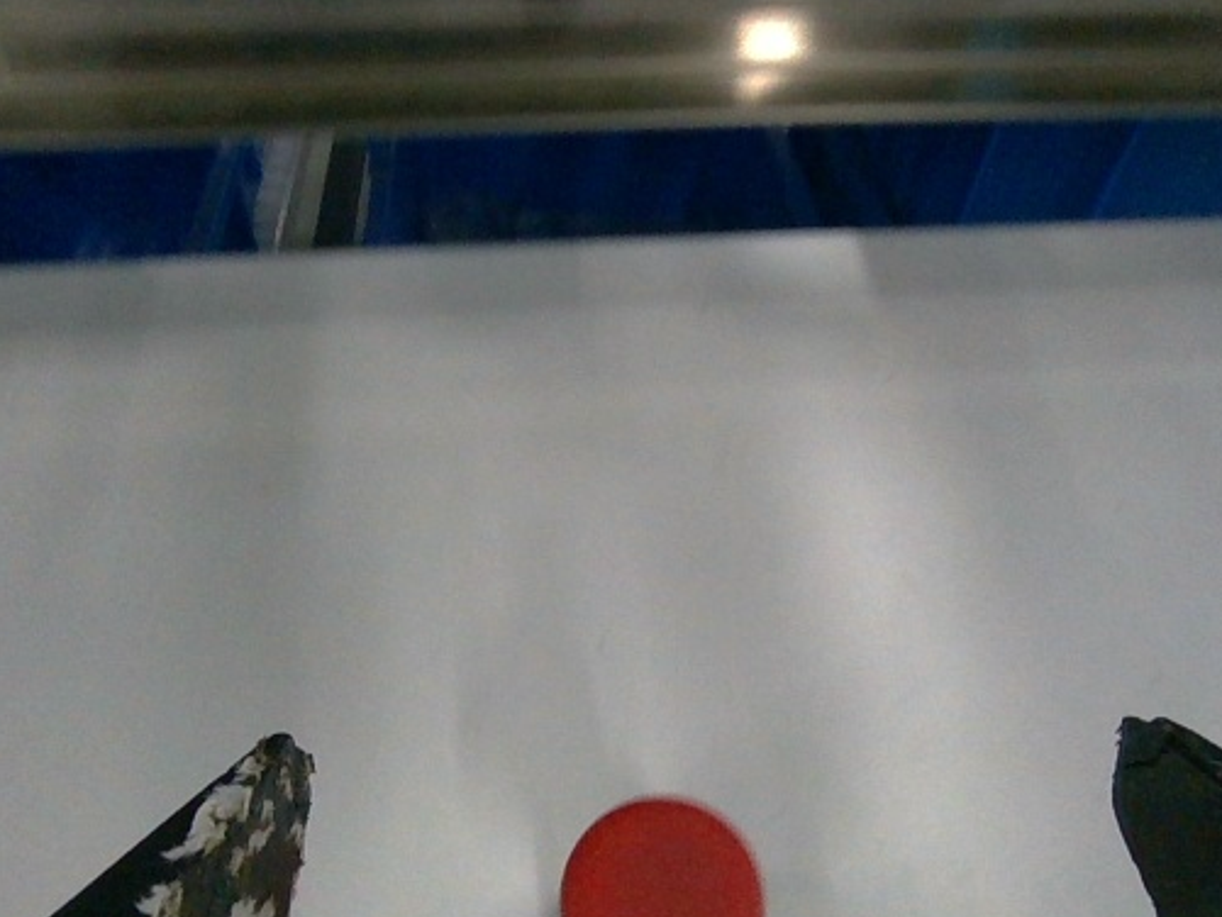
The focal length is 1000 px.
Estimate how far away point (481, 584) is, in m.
0.292
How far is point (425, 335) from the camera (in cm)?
33.6
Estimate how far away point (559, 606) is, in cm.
29.0
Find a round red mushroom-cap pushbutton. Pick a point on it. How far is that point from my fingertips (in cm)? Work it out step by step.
Where the fingertips would meet: at (726, 765), depth ≈ 10.0 cm
Round red mushroom-cap pushbutton: at (659, 886), depth ≈ 18.0 cm
Ahead = object depth - fingertip depth = 18.0 - 10.0 = 8.0 cm
Right of the fingertips ≈ -0.5 cm
Down from the fingertips ≈ 4.0 cm
Total distance = √(ahead² + right² + down²) = √(8.0² + (-0.5)² + 4.0²) = 9.0 cm
